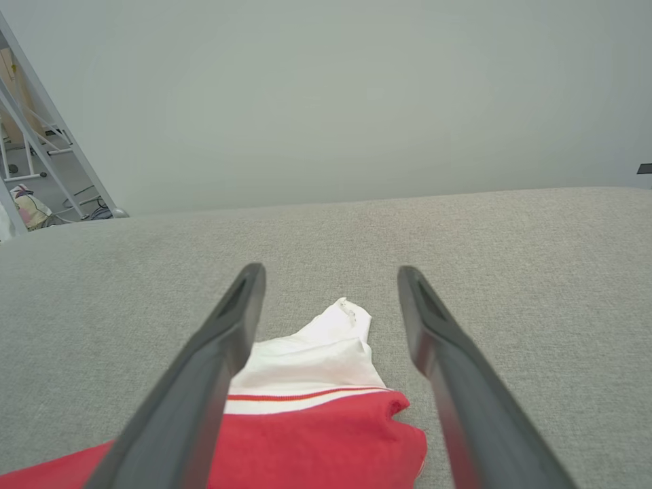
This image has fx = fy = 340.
additional distance the spot at pixel (x=121, y=308) beyond the spot at pixel (x=392, y=407) (centimeters) ... 15.5
depth at the spot at pixel (x=243, y=411) (centimeters) ... 21.2
the spot at pixel (x=616, y=428) observed depth (centimeters) ... 20.3
